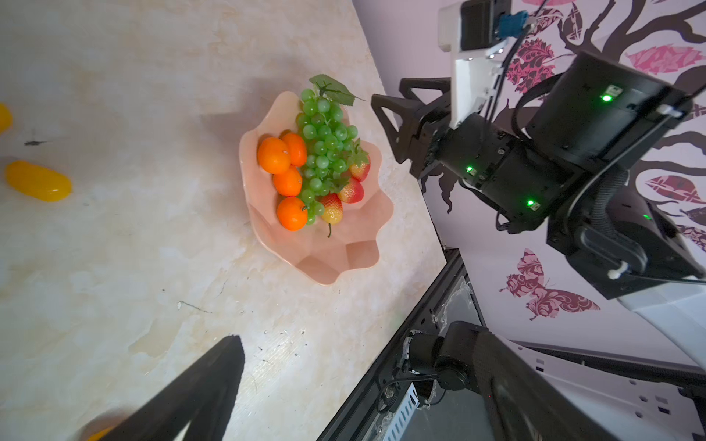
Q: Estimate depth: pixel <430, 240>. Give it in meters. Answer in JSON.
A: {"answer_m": 0.620}
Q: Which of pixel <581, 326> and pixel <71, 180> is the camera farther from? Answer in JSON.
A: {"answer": "pixel <581, 326>"}
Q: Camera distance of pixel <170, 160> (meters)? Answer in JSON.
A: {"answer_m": 0.275}
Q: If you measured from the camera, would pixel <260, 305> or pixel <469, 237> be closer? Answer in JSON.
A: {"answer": "pixel <260, 305>"}
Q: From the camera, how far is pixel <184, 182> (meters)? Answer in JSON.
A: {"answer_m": 0.280}
